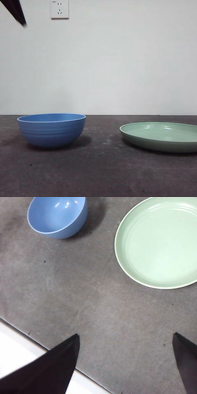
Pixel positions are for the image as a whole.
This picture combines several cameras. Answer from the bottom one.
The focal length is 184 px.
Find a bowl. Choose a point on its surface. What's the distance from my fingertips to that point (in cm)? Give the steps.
Where the fingertips would meet: at (127, 339), depth ≈ 12.3 cm
Bowl: at (57, 215), depth ≈ 44.1 cm
Forward = object depth − fingertip depth = 44.1 − 12.3 = 31.8 cm
Right of the fingertips ≈ -16.4 cm
Down from the fingertips ≈ -21.9 cm
Distance = √(forward² + right² + down²) = √(31.8² + (-16.4)² + (-21.9)²) = 42.0 cm
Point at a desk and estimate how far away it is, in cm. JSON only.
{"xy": [115, 312], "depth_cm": 34.7}
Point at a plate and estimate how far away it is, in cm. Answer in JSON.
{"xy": [171, 240], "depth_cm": 36.1}
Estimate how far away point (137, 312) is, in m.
0.338
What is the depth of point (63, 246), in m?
0.423
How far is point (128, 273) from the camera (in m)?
0.338
